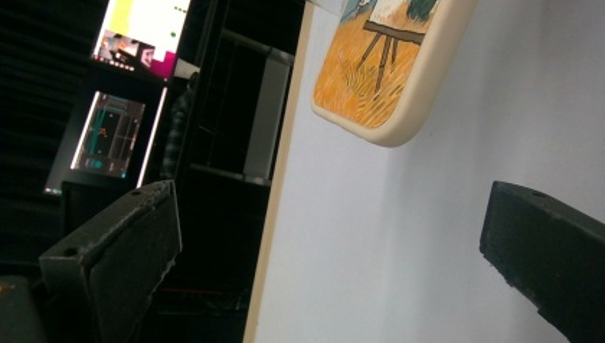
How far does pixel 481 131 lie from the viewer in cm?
18.1

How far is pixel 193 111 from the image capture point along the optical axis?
112.1 cm

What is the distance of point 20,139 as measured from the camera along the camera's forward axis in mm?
1442

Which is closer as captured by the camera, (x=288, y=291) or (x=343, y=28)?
(x=343, y=28)

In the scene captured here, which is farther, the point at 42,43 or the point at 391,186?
the point at 42,43

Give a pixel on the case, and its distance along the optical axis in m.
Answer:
(379, 64), 0.115 m

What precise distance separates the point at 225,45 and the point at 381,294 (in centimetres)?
182.7

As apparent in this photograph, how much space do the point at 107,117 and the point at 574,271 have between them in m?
1.640

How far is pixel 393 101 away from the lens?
0.336 ft

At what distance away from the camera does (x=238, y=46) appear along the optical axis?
71.43 inches

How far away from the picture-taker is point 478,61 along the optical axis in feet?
0.632

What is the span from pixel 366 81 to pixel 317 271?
22.8 centimetres

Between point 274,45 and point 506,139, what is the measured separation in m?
1.914

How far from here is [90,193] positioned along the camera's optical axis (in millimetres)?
1202

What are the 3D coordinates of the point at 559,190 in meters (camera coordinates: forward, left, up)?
(0.141, -0.117, -0.009)

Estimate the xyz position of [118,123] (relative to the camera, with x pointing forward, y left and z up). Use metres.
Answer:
(1.400, 0.827, 0.217)

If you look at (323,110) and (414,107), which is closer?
(414,107)

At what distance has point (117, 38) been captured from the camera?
1.437 metres
